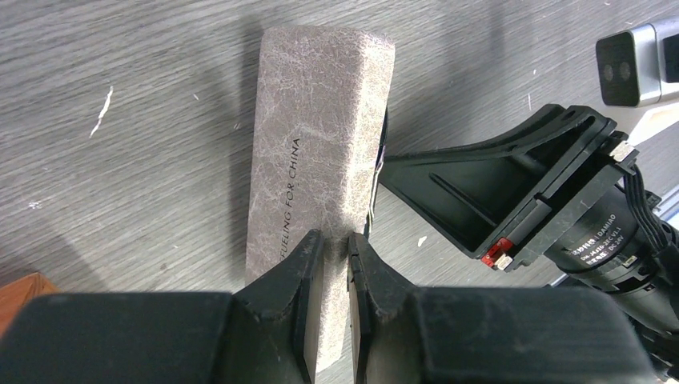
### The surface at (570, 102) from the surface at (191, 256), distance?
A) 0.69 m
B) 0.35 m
B

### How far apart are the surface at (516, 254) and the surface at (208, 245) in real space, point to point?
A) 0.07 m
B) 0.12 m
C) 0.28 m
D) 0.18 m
D

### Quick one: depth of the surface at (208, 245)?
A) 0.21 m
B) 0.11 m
A

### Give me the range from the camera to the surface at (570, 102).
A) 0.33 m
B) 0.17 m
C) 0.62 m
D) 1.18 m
A

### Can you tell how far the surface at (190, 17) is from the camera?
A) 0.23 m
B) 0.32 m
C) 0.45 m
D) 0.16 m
D

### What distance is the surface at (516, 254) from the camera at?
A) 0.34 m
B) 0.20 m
B

